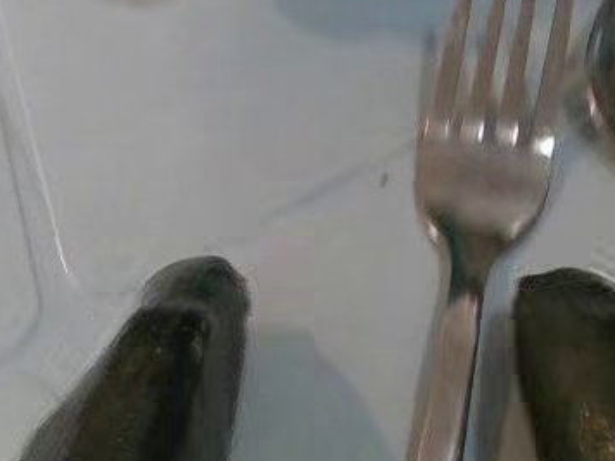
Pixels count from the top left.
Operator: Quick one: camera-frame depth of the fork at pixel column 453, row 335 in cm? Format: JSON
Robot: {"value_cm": 10.4}
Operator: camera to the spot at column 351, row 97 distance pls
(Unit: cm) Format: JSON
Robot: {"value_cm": 14.0}
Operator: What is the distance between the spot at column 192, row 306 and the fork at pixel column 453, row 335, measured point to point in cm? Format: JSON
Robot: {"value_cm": 4.1}
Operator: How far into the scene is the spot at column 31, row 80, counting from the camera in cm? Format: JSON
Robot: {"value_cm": 15.1}
